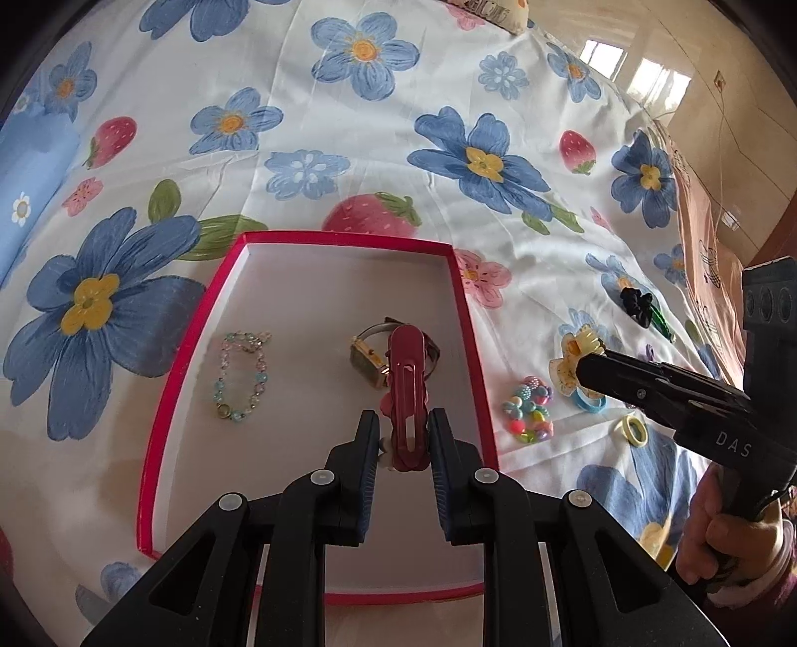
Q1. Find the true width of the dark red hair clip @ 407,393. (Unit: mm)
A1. 15mm

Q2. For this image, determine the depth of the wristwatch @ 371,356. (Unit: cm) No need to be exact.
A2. 20cm

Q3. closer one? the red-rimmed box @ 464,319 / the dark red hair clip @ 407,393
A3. the dark red hair clip

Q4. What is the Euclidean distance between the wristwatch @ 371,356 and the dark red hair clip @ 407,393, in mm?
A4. 86mm

